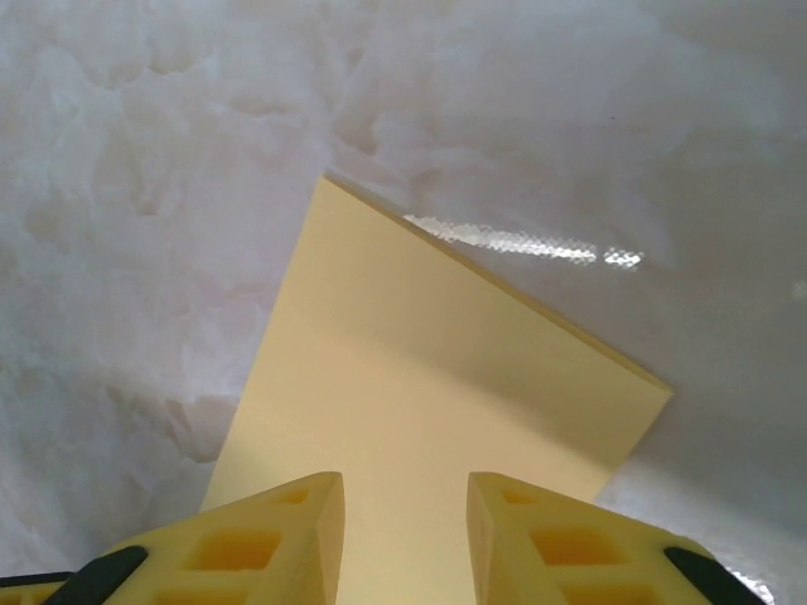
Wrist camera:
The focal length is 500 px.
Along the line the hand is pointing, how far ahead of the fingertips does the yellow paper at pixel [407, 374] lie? About 3.6 cm.
